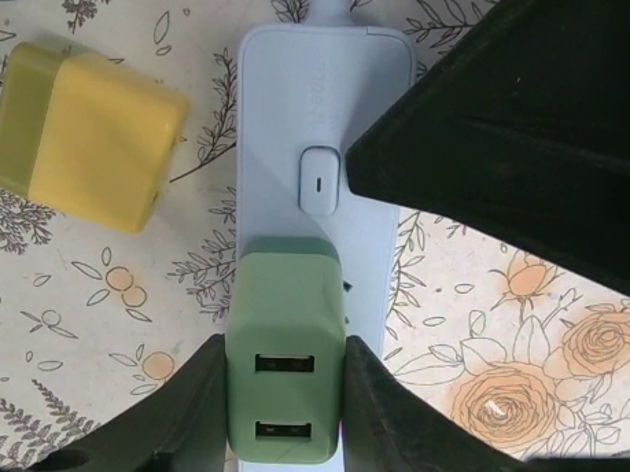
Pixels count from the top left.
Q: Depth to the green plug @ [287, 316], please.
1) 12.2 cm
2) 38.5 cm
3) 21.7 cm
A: 1
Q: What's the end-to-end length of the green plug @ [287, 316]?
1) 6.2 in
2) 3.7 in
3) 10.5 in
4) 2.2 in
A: 4
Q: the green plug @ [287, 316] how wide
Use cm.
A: 2.4 cm.
